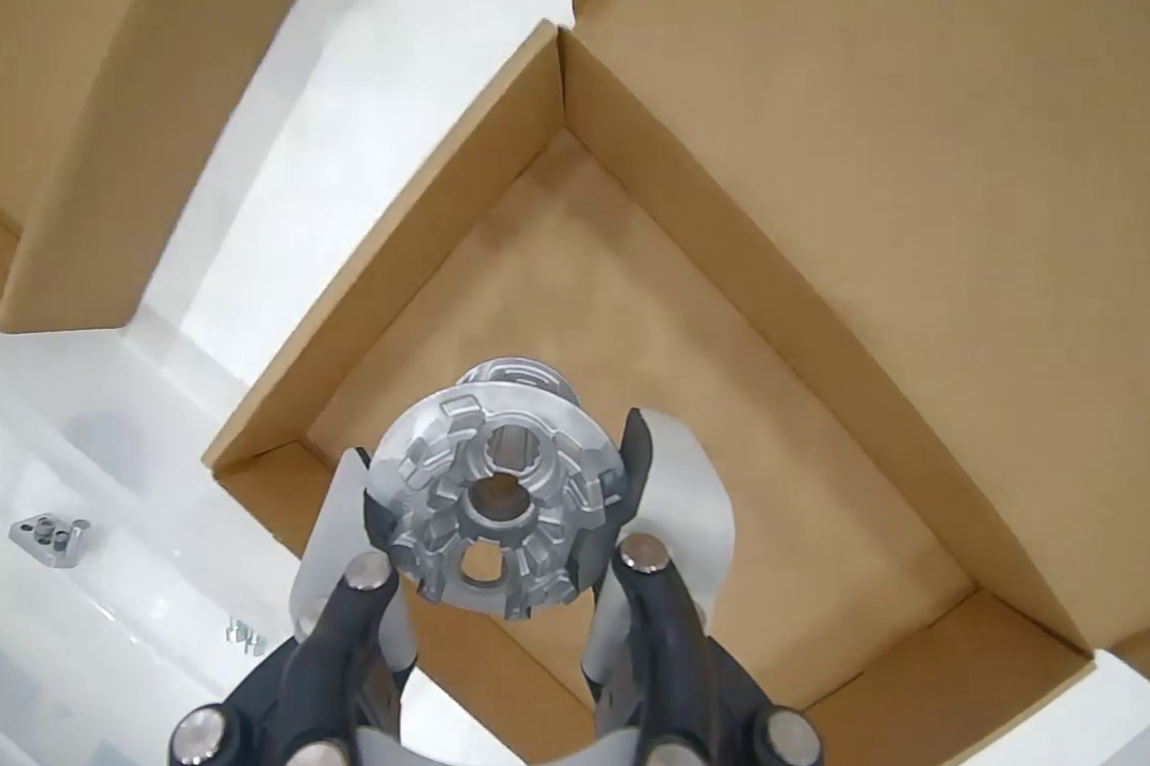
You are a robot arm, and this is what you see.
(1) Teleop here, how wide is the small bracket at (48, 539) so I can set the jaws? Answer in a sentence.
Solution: The breadth of the small bracket at (48, 539) is about 44 millimeters.
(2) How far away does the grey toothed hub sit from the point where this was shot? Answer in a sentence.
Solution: As far as I can tell, the grey toothed hub is 107 millimeters from the camera.
